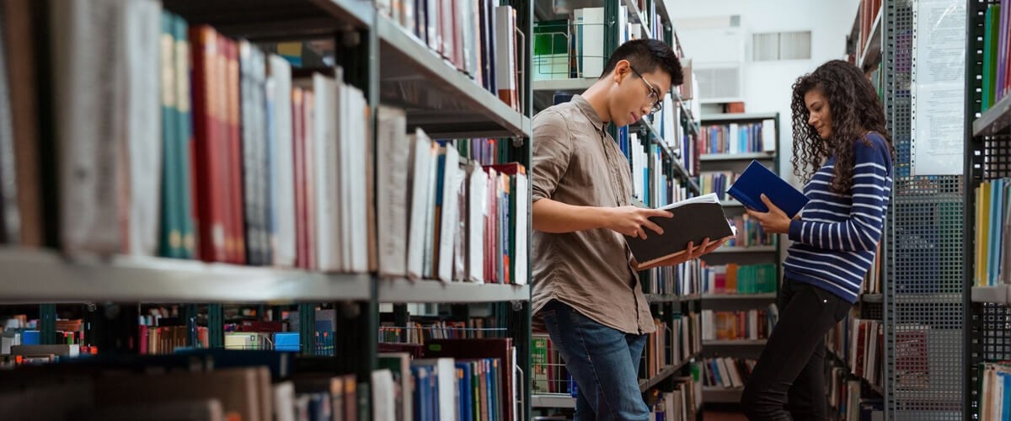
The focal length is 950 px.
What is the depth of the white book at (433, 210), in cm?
148.3
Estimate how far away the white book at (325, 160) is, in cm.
115.0
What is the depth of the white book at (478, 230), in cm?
169.7
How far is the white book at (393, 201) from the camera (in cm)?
131.2
